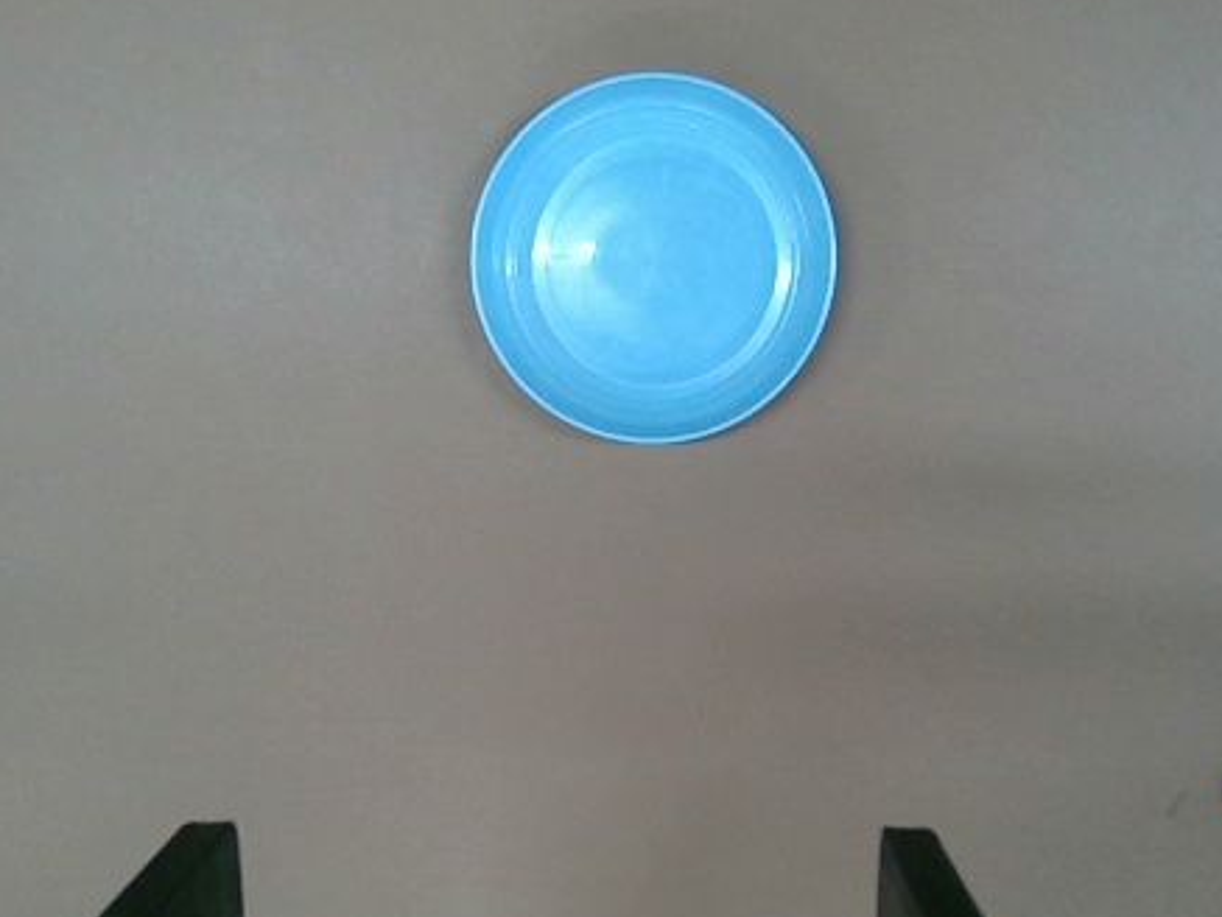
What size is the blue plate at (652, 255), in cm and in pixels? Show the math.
True size: about 19.9 cm
Edge pixels: (654, 74), (654, 440)
Apparent size = 440 - 74 = 366 px
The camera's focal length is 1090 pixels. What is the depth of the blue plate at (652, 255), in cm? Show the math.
Depth = focal length * true size / apparent size = 1090 * 19.9 / 366 = 59.3 cm
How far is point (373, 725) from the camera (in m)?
0.658
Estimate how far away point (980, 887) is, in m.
0.665
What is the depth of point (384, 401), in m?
0.630
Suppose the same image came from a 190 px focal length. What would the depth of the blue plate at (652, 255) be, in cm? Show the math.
Depth = focal length * true size / apparent size = 190 * 19.9 / 366 = 10.3 cm
